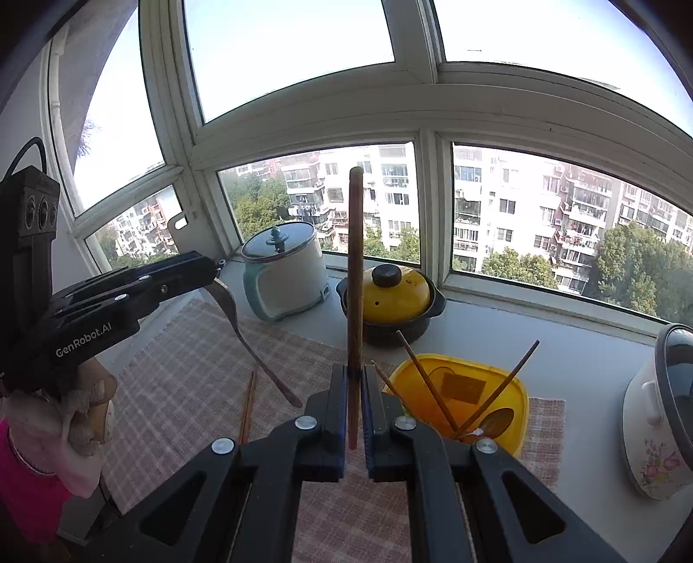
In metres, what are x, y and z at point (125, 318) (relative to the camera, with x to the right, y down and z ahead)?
(-0.101, 0.008, 0.089)

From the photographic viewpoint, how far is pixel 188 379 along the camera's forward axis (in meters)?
0.468

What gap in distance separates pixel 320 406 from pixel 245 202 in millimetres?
804

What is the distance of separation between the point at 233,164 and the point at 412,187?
20.03 inches

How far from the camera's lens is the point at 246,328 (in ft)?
1.853

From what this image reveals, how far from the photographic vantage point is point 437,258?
521mm

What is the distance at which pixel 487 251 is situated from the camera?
491 mm

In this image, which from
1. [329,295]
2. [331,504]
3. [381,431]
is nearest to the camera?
[381,431]

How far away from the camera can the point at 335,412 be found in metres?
0.085

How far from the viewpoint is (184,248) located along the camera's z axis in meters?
0.728

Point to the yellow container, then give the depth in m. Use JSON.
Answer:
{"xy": [518, 392], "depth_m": 0.217}

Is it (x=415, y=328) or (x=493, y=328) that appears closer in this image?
(x=415, y=328)

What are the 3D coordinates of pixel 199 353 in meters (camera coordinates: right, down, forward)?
(-0.336, 0.116, 0.523)

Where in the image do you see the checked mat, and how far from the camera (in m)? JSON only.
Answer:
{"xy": [182, 360], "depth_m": 0.513}

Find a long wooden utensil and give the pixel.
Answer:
(355,277)

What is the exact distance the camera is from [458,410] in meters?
0.299

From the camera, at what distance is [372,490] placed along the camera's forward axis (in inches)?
11.00

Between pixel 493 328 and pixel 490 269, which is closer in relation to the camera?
pixel 493 328

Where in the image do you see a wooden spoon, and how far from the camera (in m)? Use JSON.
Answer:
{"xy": [498, 422], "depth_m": 0.230}

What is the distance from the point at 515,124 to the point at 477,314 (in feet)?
1.178

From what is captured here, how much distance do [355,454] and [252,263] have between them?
0.388m
